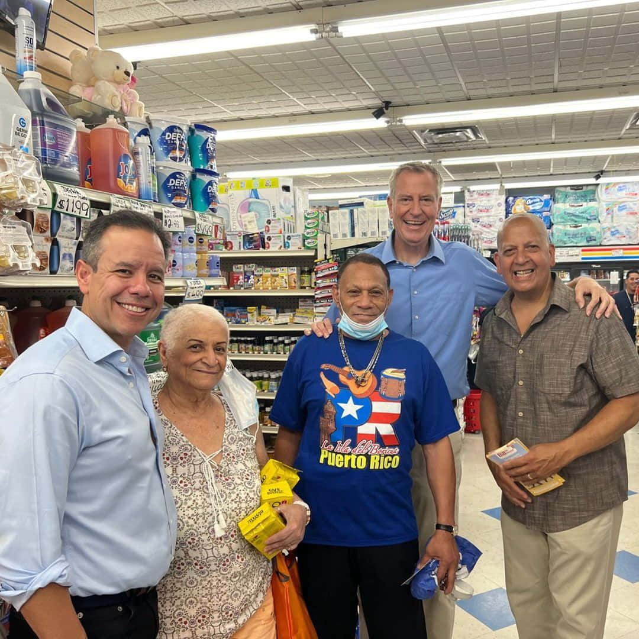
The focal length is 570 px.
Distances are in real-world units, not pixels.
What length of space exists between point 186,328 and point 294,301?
471 centimetres

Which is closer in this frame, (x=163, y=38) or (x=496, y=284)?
(x=496, y=284)

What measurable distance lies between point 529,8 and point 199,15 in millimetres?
3508

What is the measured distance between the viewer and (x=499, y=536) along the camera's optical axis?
4465 mm

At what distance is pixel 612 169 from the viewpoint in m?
14.0

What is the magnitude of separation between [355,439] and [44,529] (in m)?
1.10

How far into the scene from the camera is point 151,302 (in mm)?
1452

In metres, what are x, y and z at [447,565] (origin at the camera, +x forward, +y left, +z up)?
(2.05, -0.46, -0.88)

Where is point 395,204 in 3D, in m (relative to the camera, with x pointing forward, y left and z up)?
(2.59, -0.34, 0.52)

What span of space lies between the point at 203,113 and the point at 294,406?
28.4 ft

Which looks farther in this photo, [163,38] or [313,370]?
[163,38]

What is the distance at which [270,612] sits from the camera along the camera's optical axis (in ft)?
6.20

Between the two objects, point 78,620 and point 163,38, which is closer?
point 78,620

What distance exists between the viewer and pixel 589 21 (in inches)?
253

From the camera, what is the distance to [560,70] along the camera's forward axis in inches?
311

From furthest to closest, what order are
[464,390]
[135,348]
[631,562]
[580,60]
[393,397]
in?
[580,60]
[631,562]
[464,390]
[393,397]
[135,348]

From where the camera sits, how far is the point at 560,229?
899 cm

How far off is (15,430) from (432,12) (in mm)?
5454

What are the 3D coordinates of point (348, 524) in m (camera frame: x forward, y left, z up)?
(2.01, -0.10, -0.72)

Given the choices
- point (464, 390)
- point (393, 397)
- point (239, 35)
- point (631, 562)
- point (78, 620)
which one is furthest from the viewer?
point (239, 35)

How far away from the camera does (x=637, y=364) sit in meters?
2.14

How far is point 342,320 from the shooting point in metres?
2.15

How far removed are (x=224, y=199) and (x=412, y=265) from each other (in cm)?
421
